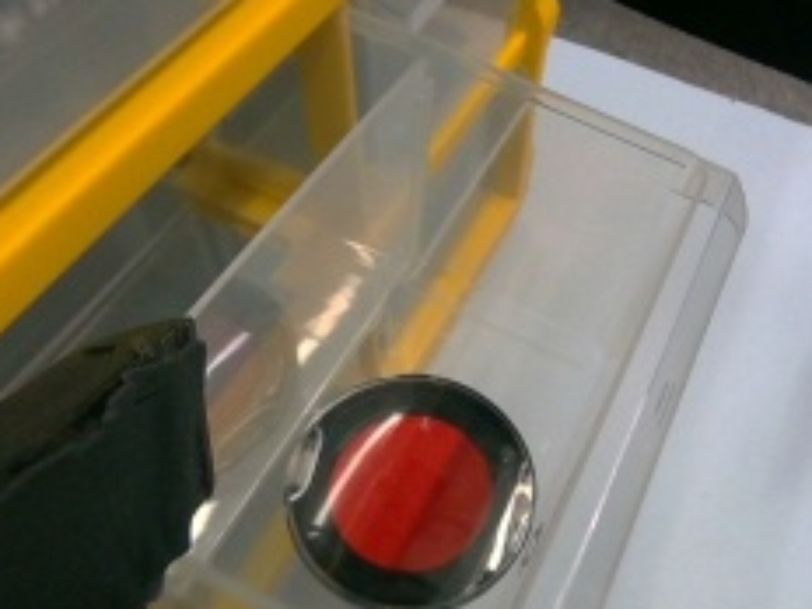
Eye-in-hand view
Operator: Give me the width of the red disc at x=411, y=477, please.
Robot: 38 millimetres
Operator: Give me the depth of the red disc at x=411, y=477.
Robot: 187 millimetres
